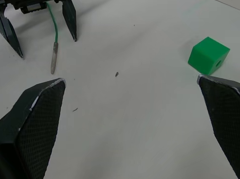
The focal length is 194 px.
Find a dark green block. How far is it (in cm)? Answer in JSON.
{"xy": [208, 55], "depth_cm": 21.5}
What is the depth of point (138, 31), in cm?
28.5
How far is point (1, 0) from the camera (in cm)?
24.9
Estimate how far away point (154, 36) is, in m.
0.278
